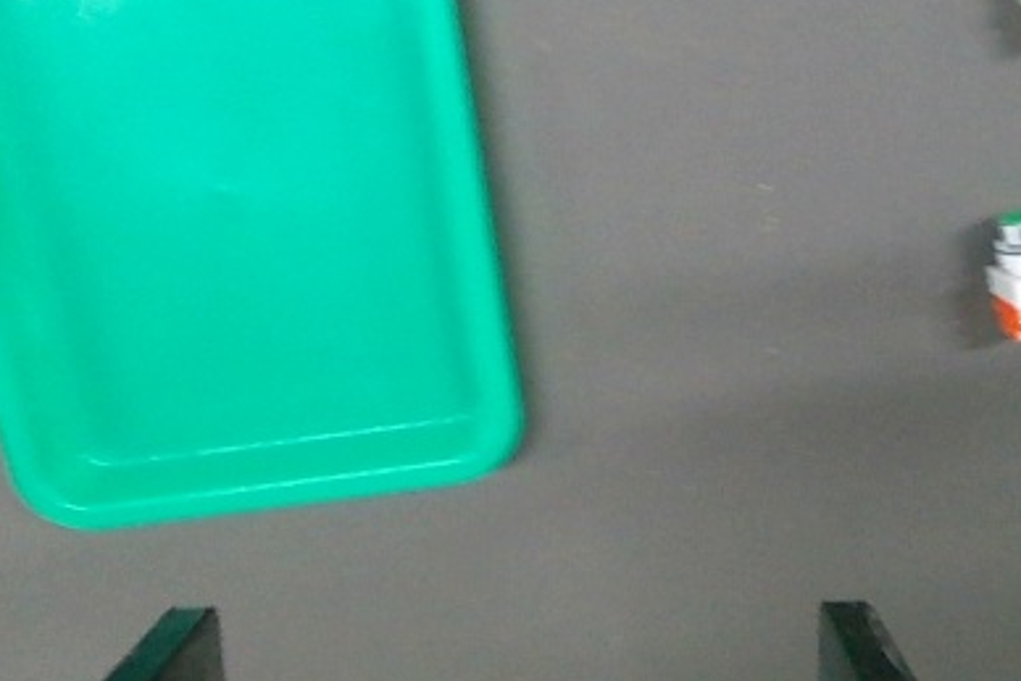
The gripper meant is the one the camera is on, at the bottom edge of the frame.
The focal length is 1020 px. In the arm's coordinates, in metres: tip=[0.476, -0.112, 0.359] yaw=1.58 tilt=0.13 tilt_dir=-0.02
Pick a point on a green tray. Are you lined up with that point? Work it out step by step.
Green tray: pixel (190, 145)
Where the gripper would land: (571, 251)
Error right in the picture ≈ -0.187 m
Error up in the picture ≈ 0.058 m
Picture right, in the arm's axes = (cos(yaw), sin(yaw)) = (cos(1.58), sin(1.58)) = (-0.009, 1.000)
Picture up, in the arm's axes = (-sin(yaw), cos(yaw)) = (-1.000, -0.009)
Move = error right · picture right + error up · picture up = -0.187 · (-0.009, 1.000) + 0.058 · (-1.000, -0.009) = (-0.056, -0.188) m
New position = tip + move = (0.476, -0.112) + (-0.056, -0.188) = (0.420, -0.300) m
Distance to move = √((-0.056)² + (-0.188)²) = 0.196 m
Lined up (within 0.02 m)? 0.196 ≥ 0.02, so no
